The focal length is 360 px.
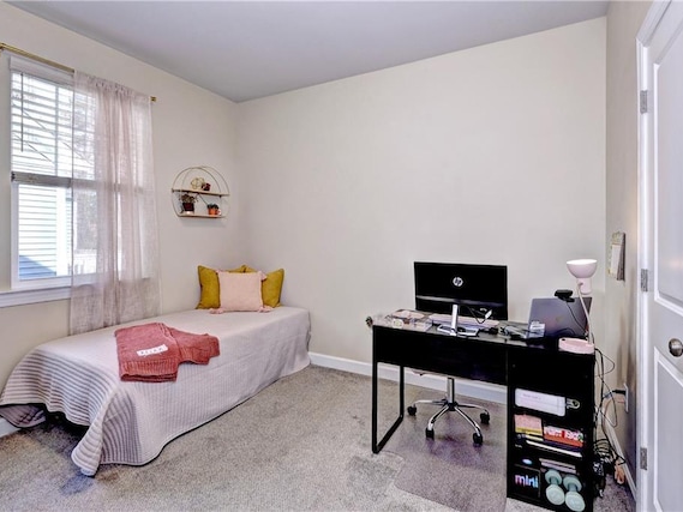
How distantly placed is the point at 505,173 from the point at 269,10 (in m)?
1.99

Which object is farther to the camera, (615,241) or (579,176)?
(579,176)

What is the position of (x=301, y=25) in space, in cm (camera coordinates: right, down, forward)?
(-28, -161, 248)

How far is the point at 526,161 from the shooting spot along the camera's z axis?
2.60m

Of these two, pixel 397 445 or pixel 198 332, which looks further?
pixel 198 332

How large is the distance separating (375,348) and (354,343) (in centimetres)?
124

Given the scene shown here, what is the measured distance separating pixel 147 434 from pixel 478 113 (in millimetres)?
3103

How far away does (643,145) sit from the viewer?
5.04 feet

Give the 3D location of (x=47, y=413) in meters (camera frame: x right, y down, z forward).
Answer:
(-2.01, 1.07, 2.39)

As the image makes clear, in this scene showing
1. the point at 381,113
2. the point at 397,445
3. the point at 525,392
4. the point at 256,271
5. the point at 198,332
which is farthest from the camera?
the point at 256,271

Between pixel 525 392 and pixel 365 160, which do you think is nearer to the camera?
pixel 525 392

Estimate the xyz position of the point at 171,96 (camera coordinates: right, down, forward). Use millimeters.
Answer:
(-1567, -1467, 3237)

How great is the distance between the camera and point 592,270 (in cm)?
173

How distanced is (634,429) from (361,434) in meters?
1.41

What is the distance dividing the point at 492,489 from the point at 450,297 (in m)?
0.98

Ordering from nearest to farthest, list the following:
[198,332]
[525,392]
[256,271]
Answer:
[525,392] → [198,332] → [256,271]

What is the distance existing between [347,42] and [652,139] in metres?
2.08

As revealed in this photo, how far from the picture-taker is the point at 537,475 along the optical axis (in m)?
1.71

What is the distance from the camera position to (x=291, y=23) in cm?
245

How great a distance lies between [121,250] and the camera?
280 cm

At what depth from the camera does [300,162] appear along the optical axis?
11.6ft

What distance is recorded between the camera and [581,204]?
245 centimetres

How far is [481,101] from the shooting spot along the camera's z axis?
108 inches
